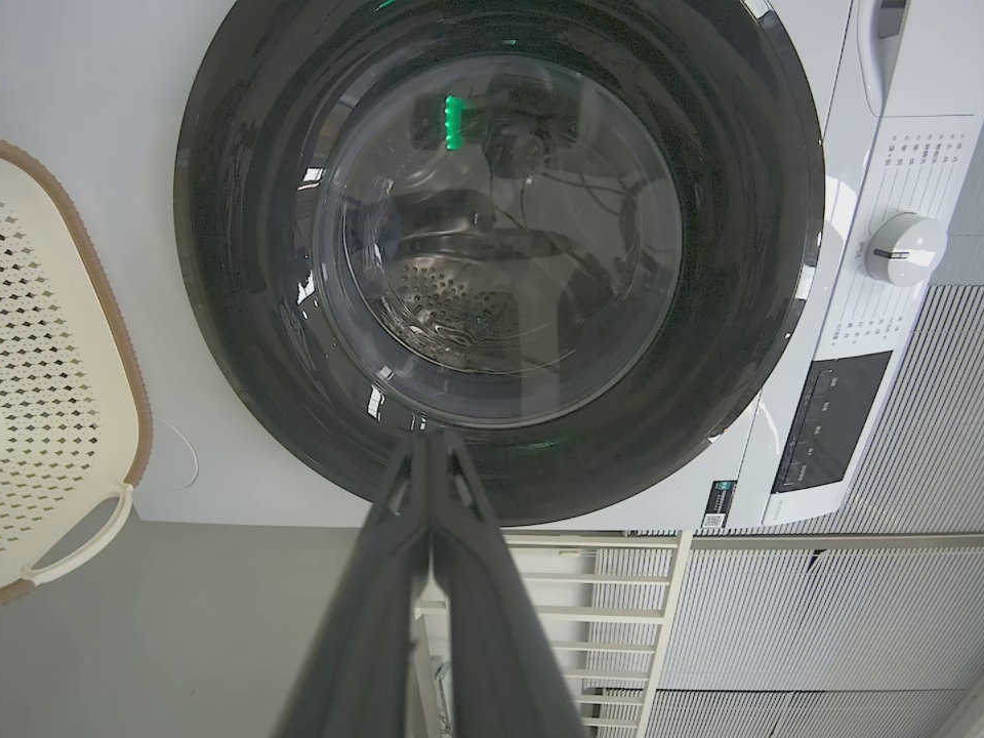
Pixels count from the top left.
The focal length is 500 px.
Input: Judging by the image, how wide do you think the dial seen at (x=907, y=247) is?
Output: Approximately 49 millimeters.
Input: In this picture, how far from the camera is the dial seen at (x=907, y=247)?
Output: Approximately 328 millimeters.
